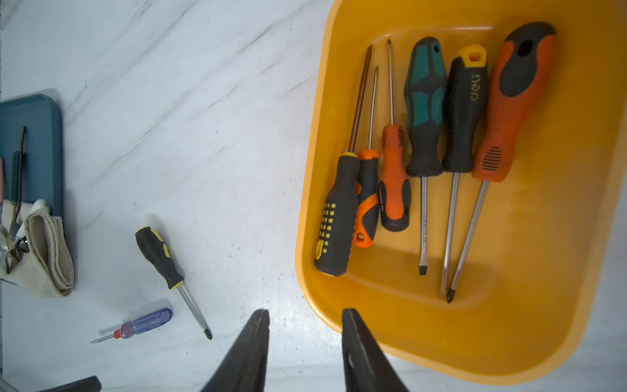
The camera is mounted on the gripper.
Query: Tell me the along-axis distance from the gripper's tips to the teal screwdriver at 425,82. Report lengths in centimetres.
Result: Along where the gripper points, the separation between its tips and the teal screwdriver at 425,82 is 12.0 centimetres.
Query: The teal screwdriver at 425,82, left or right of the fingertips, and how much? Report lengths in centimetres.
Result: Measured sideways from the fingers, the position of the teal screwdriver at 425,82 is 8.8 centimetres right.
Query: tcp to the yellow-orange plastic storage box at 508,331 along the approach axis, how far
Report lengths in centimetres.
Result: Depth-wise, along the approach, the yellow-orange plastic storage box lies in front of the fingers by 3.0 centimetres.
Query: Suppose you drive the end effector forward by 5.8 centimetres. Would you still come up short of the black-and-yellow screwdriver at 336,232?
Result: Yep
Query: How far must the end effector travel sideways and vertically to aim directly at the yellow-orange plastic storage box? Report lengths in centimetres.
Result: Before approaching the yellow-orange plastic storage box, the arm must first move 13.2 centimetres right and 5.1 centimetres down.
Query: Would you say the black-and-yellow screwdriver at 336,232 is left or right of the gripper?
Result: Relative to my fingers, the black-and-yellow screwdriver at 336,232 is on my right.
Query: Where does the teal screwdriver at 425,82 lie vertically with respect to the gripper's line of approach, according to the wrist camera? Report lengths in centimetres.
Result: Measured in the wrist cam image, the teal screwdriver at 425,82's vertical distance from the end effector's aim line is 8.5 centimetres up.
